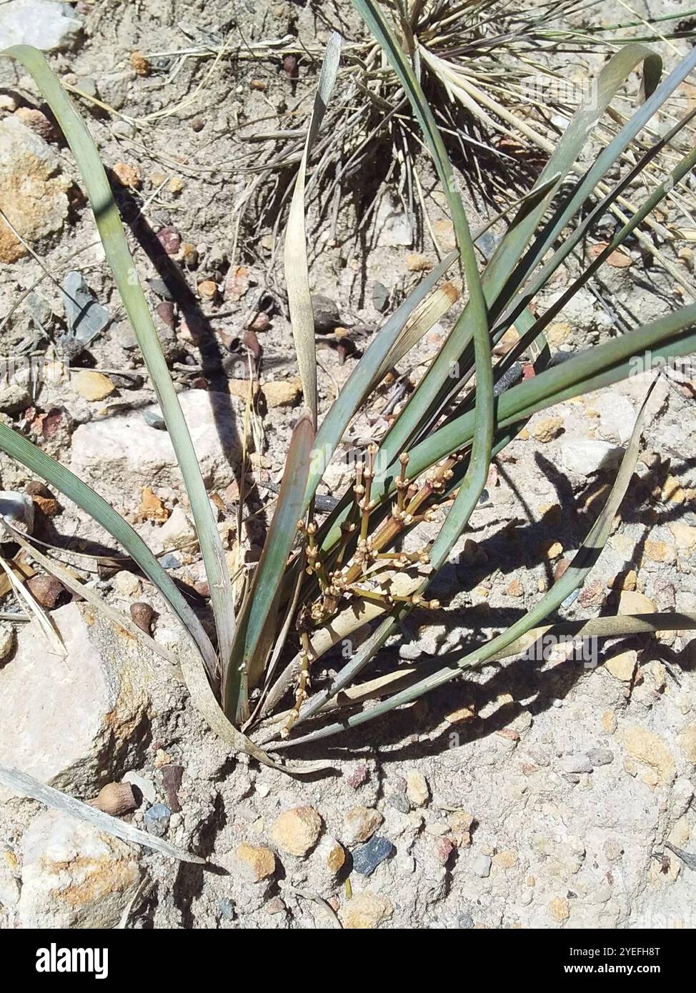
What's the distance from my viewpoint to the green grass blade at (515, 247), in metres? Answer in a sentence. The depth of the green grass blade at (515, 247) is 0.267 m.
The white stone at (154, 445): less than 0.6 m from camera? yes
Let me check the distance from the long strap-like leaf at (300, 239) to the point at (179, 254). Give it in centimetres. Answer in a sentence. The real-world distance between the long strap-like leaf at (300, 239) and the point at (179, 254) is approximately 12.9 cm.
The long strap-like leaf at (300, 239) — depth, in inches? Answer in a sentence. The long strap-like leaf at (300, 239) sits 10.7 in from the camera.
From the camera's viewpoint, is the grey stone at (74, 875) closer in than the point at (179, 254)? yes
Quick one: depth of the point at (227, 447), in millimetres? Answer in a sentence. In this image, the depth of the point at (227, 447) is roughly 350 mm.
